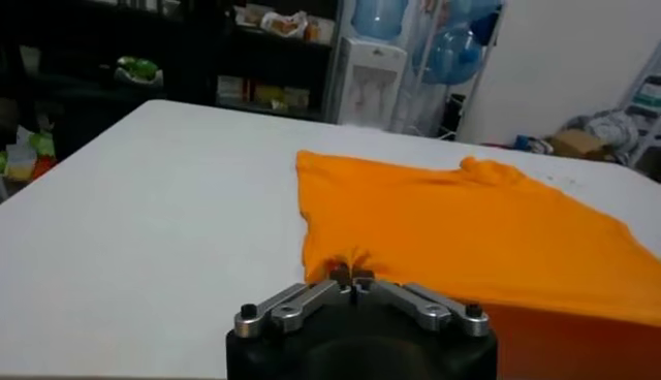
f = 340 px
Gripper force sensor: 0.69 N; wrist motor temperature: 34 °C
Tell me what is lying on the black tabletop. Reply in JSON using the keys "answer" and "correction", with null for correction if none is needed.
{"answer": "an orange garment", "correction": "the tabletop is white, not black"}
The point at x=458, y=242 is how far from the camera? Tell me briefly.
Roughly 44.0 cm.
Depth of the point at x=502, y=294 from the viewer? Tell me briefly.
35.7 cm.
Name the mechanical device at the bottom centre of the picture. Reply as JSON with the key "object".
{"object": "robot gripper"}
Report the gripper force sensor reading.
0.69 N
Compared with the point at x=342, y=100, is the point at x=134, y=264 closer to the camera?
Yes.
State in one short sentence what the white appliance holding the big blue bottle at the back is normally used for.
It is used to dispense drinking water.
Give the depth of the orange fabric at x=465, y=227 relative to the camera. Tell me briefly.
Maybe 47.5 cm.
